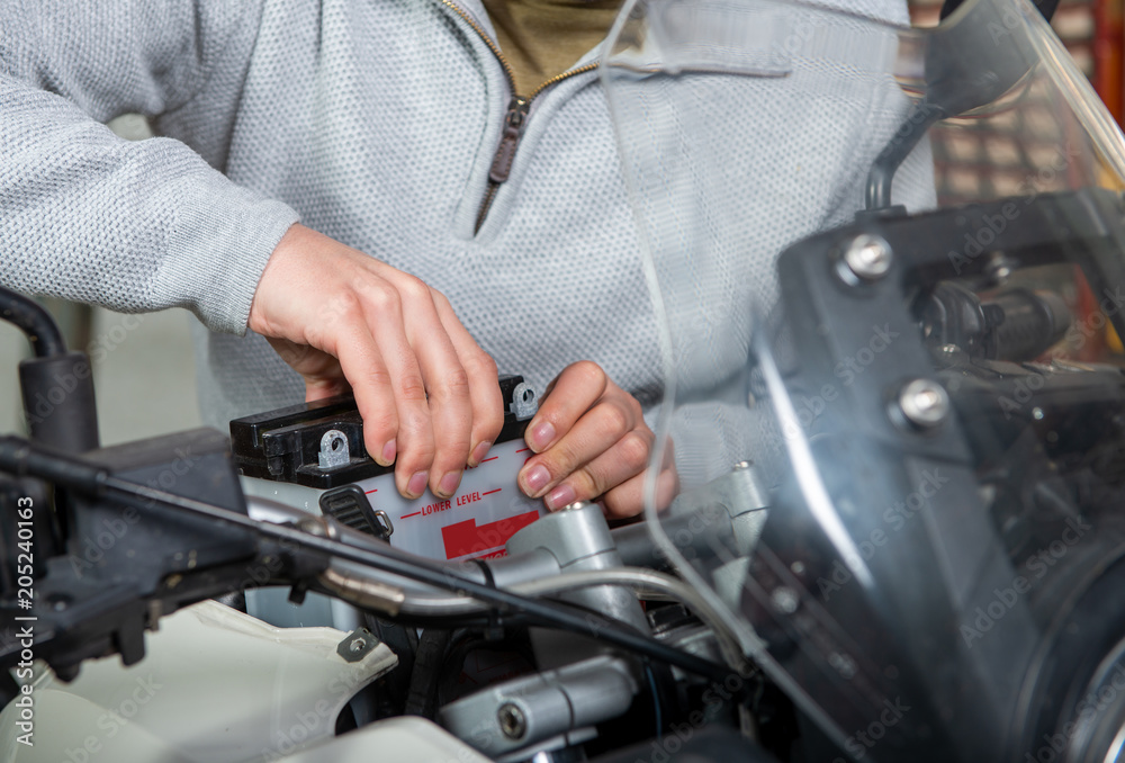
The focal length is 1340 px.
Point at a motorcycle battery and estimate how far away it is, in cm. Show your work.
Pixel: (368, 488)
Edge pixels: (233, 450), (541, 504)
Size in the image = sqrt((541 - 233)**2 + (504 - 450)**2) = 313 px
True size ~ 14.5 cm
Distance from the camera = focal length * true size / size in the image = 1340 * 14.5 / 313 = 62.1 cm
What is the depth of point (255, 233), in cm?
65.3
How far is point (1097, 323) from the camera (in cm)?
49.7
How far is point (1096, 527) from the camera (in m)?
0.451
